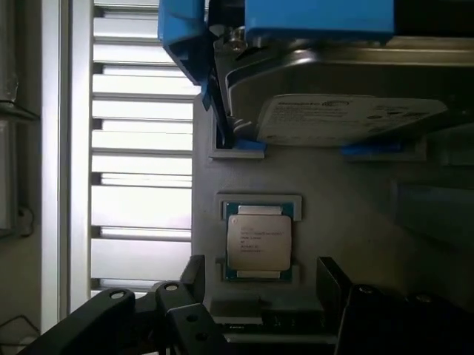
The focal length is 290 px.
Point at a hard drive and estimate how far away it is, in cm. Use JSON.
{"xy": [333, 111], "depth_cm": 10.1}
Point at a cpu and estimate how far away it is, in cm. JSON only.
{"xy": [258, 241], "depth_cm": 19.3}
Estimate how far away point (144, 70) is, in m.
0.210
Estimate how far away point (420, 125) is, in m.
0.122
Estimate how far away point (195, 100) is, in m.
0.206
